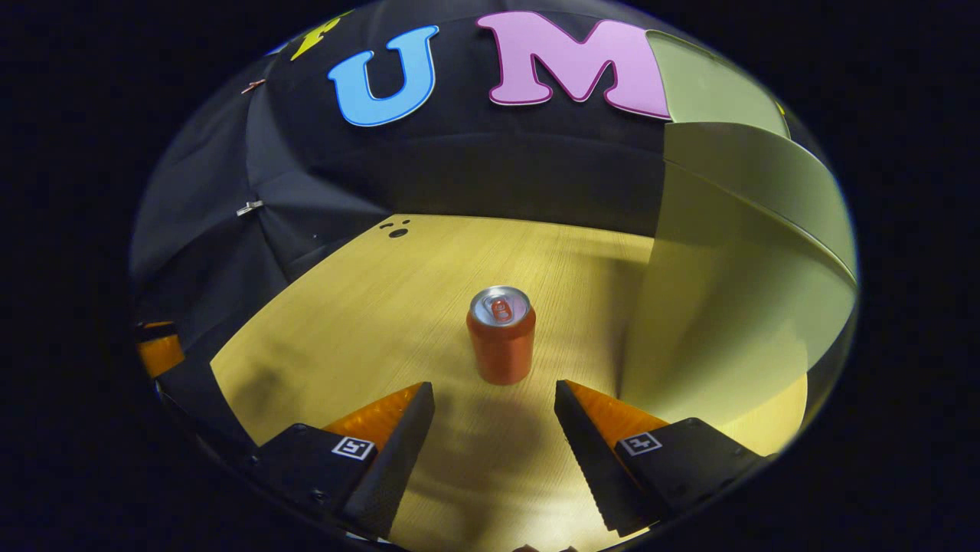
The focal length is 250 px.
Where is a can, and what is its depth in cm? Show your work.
Pixel: (501, 317)
Edge pixels: (470, 335), (533, 335)
Size in pixels = 533 - 470 = 63 px
Actual size ~ 5.5 cm
Depth = focal length * actual size / size in pixels = 250 * 5.5 / 63 = 21.8 cm
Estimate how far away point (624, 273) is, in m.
0.401
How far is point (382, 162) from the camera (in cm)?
53.8
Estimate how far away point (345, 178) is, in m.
0.603
